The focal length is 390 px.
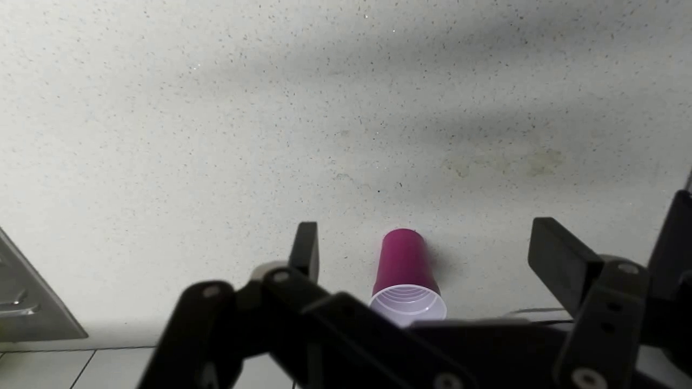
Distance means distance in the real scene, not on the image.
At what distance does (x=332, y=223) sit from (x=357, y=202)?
0.161 feet

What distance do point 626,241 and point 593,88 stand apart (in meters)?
0.241

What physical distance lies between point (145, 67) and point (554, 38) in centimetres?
42.9

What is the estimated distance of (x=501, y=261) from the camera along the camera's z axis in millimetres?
566

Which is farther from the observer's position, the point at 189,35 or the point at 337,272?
the point at 337,272

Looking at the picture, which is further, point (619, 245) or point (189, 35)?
point (619, 245)

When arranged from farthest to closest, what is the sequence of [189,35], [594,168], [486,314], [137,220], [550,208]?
[486,314] → [137,220] → [550,208] → [594,168] → [189,35]

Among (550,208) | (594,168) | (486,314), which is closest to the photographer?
(594,168)

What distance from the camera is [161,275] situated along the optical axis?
2.042 ft

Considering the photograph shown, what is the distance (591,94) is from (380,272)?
12.01 inches

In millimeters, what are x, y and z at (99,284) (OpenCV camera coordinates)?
(-407, 154, 643)

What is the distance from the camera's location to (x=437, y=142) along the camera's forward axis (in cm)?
46.2

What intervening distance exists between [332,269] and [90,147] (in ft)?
1.184

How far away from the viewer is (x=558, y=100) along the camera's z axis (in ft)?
1.398

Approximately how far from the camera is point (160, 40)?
0.413 meters

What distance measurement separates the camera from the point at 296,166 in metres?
0.493

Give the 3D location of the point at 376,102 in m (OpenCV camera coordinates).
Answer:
(0.029, -0.097, 0.440)

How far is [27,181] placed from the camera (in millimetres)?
529

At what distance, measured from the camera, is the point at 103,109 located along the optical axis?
1.520 feet

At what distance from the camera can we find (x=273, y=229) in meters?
0.555

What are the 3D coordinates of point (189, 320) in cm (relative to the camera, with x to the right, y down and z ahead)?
(-3.8, 3.1, 9.4)

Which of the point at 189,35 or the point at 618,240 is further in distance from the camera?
the point at 618,240

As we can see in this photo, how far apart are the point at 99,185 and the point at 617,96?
2.078ft
